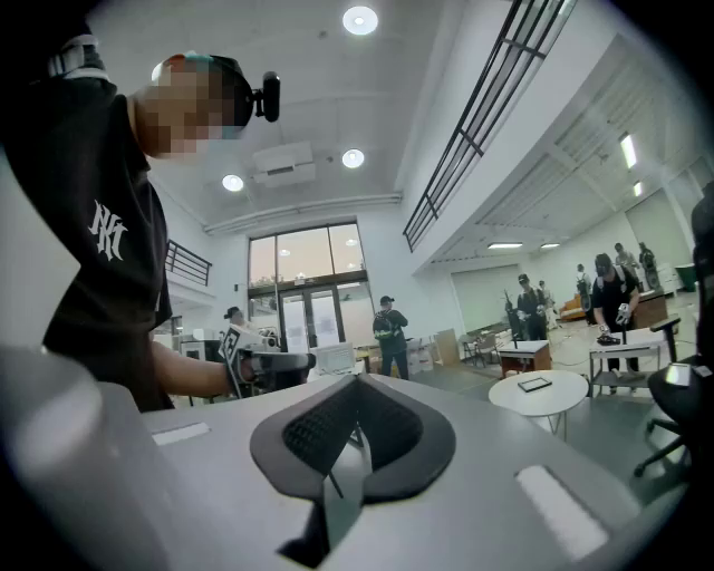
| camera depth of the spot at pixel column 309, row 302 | 4.30 m |
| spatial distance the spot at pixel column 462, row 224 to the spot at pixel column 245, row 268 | 5.11 m |
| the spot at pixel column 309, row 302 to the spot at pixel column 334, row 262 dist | 1.27 m |
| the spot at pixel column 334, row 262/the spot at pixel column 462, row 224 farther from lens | The spot at pixel column 334, row 262 |
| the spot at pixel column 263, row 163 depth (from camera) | 2.96 m |
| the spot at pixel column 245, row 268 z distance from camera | 4.20 m |
